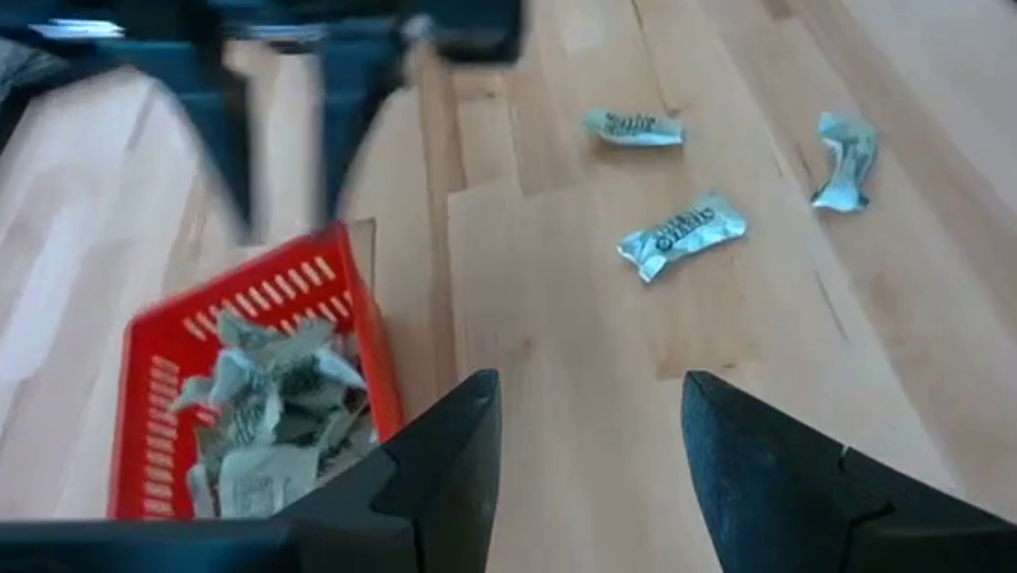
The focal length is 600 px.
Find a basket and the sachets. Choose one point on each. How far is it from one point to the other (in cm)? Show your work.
Basket: pixel (294, 296), depth: about 28.8 cm
Sachets: pixel (681, 239), depth: about 27.2 cm
Difference across the image: about 18.3 cm
Depth difference = 28.8 - 27.2 = 1.6 cm
Distance = sqrt(difference across the image^2 + depth difference^2) = sqrt(18.3^2 + 1.6^2) = 18.4 cm
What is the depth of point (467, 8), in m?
0.20
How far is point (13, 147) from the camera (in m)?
0.51
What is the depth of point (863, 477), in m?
0.07
